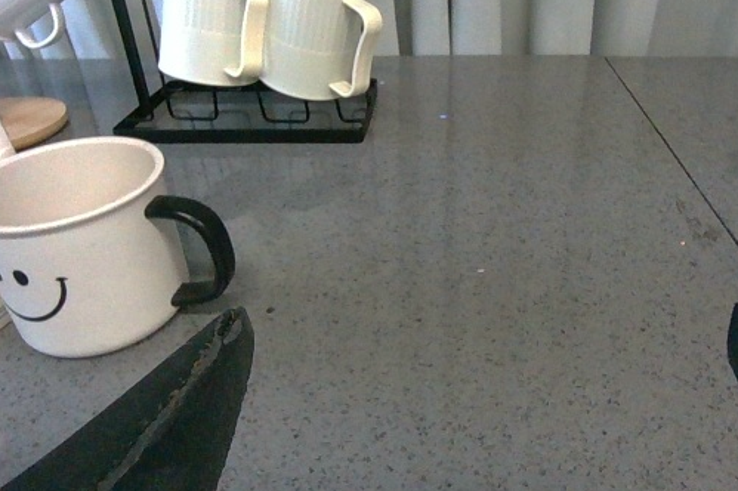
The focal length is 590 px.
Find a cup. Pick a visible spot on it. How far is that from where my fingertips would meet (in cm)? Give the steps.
Where the fingertips would meet: pixel (471, 319), depth ≈ 10.0 cm
Cup: pixel (74, 246), depth ≈ 26.7 cm
Forward = object depth − fingertip depth = 26.7 − 10.0 = 16.7 cm
Right of the fingertips ≈ -16.8 cm
Down from the fingertips ≈ 0.4 cm
Straight-line distance = √(forward² + right² + down²) = √(16.7² + (-16.8)² + 0.4²) = 23.7 cm
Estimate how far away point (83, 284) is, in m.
0.28
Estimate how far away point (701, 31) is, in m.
0.76
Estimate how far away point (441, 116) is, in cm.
58.2
